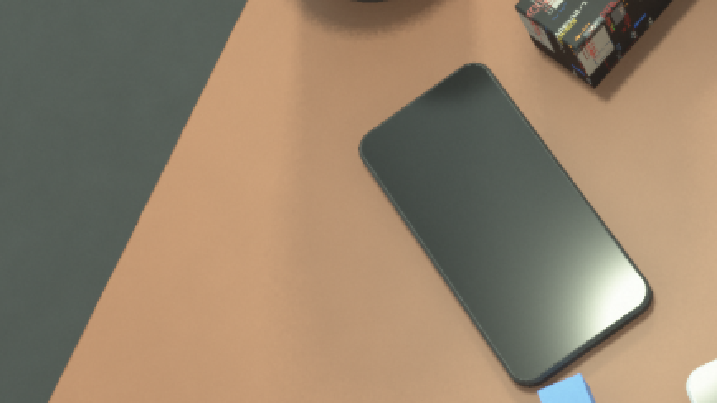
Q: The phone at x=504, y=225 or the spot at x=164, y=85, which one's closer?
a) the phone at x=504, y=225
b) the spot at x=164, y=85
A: a
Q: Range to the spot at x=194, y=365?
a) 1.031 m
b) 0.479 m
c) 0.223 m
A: a
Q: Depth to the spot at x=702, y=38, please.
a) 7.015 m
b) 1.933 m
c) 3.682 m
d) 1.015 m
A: d
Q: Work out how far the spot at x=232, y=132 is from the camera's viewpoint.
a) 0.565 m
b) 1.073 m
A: b
